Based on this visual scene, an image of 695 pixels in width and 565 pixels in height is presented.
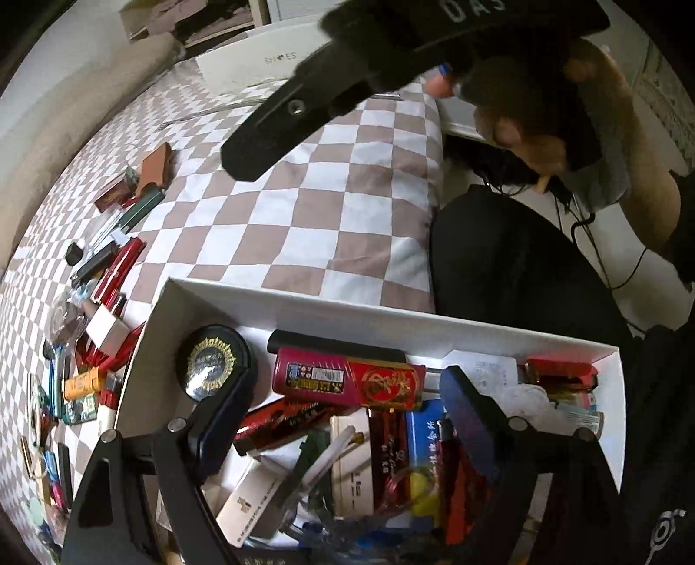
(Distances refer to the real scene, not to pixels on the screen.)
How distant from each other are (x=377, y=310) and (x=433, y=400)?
64 millimetres

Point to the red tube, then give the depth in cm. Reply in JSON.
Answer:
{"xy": [349, 383], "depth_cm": 12.9}

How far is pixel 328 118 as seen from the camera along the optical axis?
64 mm

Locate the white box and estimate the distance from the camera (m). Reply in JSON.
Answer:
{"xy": [303, 304], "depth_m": 0.128}

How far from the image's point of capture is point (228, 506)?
0.316ft

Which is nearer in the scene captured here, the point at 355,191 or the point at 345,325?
the point at 345,325

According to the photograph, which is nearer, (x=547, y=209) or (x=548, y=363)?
(x=548, y=363)

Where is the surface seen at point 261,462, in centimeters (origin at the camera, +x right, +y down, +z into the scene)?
(-4.2, 8.3, 11.2)

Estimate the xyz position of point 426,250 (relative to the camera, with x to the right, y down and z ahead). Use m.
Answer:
(0.063, -0.036, 0.196)

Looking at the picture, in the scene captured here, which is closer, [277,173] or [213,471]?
[213,471]

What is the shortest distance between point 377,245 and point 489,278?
87 mm

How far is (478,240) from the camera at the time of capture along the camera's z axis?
0.621 ft

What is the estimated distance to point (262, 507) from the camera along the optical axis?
3.89 inches

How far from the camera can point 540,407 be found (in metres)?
0.100

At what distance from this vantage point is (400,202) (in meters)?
0.204

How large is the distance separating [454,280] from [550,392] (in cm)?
11.0

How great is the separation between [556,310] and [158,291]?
1.081 feet

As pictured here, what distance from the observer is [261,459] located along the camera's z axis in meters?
0.118

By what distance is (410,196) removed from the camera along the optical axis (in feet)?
0.685
